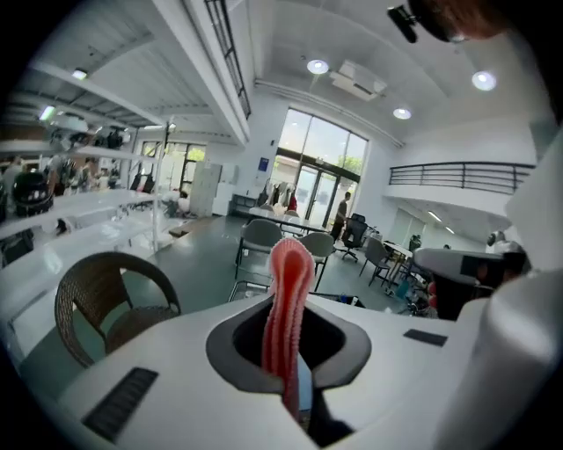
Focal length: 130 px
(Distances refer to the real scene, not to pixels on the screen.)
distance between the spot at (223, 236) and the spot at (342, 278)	2.44 meters.
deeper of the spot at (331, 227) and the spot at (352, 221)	The spot at (331, 227).
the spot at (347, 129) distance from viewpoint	4.43 meters.
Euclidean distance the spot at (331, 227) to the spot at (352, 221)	2.32 meters.
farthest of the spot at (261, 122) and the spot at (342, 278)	The spot at (261, 122).
